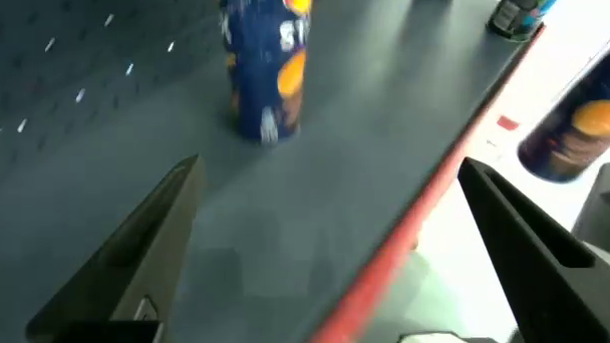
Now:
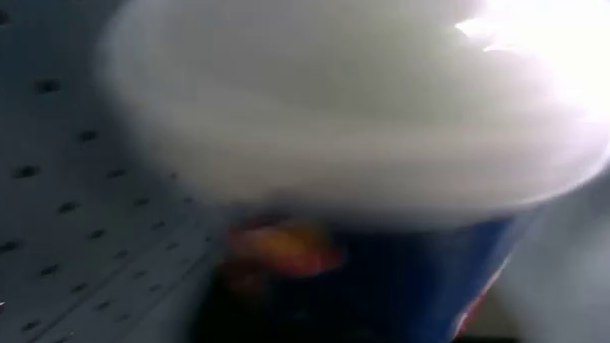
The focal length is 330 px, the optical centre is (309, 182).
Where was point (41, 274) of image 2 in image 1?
[107, 23]
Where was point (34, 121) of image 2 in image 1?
out of view
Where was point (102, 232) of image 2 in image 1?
[138, 11]
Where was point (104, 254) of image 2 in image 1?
[136, 29]
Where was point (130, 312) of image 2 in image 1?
[143, 84]
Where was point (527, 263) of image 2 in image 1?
[380, 81]
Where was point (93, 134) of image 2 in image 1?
out of view
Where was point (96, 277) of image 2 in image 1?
[130, 43]
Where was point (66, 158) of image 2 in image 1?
out of view
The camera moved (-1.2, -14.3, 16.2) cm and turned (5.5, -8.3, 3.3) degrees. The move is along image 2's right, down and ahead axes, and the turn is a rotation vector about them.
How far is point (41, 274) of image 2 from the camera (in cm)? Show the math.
Same point in image 1: (107, 23)
Lens distortion: small
Without the rotation = (107, 23) rotated by (-5.5, 8.3, -3.3) degrees = (167, 79)
Shift in y = 79 − 274 = -195 px
Pixels from centre = 79 − 182 = -103 px
Depth = (focal length × move down − pixels from centre × move ahead) / shift = (330 × (-14.3) − (-103) × 16.2) / (-195) = (-4719 − (-1668.6)) / (-195) = -3050.4 / (-195) = 15.6 cm
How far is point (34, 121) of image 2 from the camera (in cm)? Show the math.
Same point in image 1: out of view, so can't triangulate
Estimated depth ≈ 12.2 cm
